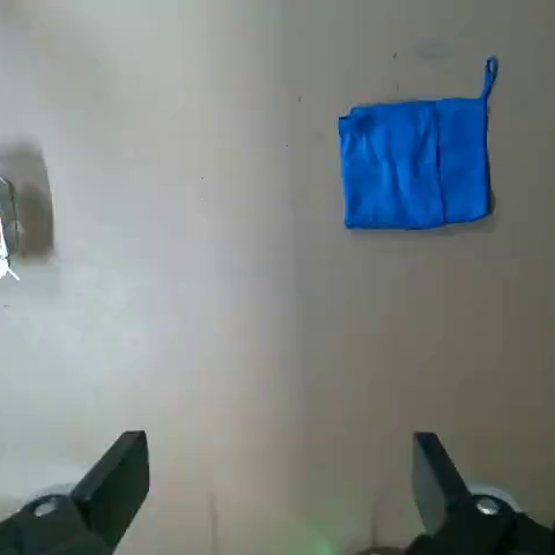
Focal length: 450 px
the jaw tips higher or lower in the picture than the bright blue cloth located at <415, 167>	lower
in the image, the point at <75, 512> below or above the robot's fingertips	below
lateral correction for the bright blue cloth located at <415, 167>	right
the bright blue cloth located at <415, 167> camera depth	53.1 cm
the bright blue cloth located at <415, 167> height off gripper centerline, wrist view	up: 14.4 cm
